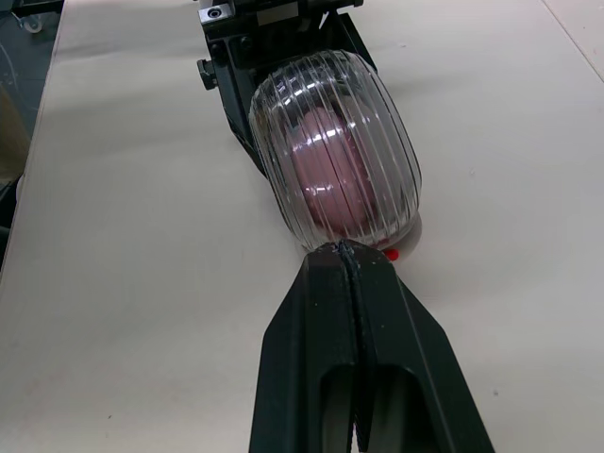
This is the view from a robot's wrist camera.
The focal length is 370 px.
Of the spot at pixel column 58, row 439 and the spot at pixel column 326, row 138, the one sitting further away is the spot at pixel column 58, row 439.
The spot at pixel column 227, row 286 appears at a camera distance of 20 centimeters.
Going straight from the spot at pixel column 326, row 138 to the spot at pixel column 227, row 286 covers 10 centimeters.
The camera sees the spot at pixel column 305, row 166 at a depth of 13 centimeters.
A string stretched from the spot at pixel column 113, row 82 to the spot at pixel column 58, row 439 would measure 23 centimeters.
The nearer to the camera, of the spot at pixel column 113, row 82 and the spot at pixel column 157, row 416, is the spot at pixel column 157, row 416.
